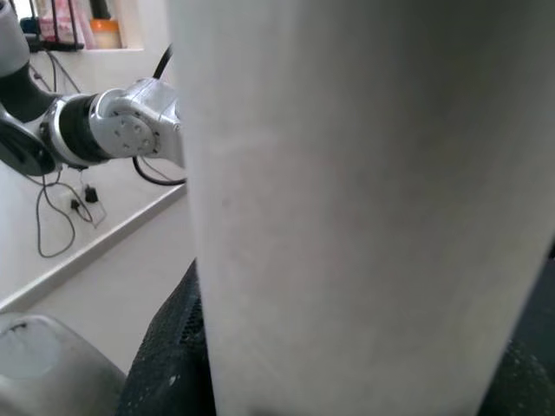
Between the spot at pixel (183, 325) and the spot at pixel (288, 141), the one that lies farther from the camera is the spot at pixel (183, 325).
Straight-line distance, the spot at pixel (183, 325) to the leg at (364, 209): four centimetres.
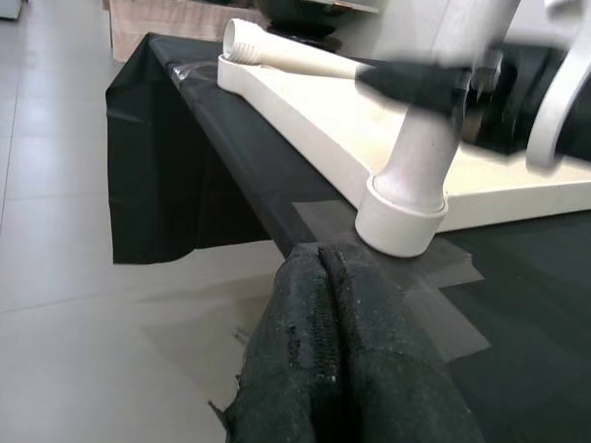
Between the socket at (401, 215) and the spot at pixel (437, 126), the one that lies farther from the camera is the socket at (401, 215).
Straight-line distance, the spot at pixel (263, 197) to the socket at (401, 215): eleven centimetres.
